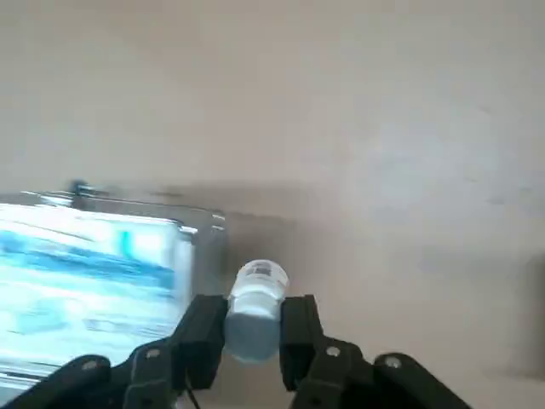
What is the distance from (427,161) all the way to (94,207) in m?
0.35

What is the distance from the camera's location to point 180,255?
304 millimetres

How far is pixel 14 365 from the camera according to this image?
12.18 inches

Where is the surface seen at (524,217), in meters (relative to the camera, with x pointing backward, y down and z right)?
(-0.368, 0.011, 0.282)

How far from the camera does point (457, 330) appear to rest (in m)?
0.39

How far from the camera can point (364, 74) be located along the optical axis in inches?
14.46

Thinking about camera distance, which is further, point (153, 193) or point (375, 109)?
point (153, 193)

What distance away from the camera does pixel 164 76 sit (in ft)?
1.27

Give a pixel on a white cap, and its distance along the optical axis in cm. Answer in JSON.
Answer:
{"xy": [253, 336], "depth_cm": 12.8}

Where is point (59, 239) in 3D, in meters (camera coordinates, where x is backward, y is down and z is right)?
(-0.309, 0.029, -0.204)

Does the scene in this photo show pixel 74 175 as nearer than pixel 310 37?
No

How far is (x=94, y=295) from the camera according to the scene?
0.30 metres

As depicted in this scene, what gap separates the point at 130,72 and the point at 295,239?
279 millimetres

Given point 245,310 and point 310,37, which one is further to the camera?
point 310,37

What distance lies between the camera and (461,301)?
15.09 inches

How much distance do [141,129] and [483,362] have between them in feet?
1.62

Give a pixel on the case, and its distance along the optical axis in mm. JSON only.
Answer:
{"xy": [200, 228], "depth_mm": 362}

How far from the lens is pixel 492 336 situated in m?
0.38

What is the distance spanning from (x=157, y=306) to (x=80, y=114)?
26.3 cm
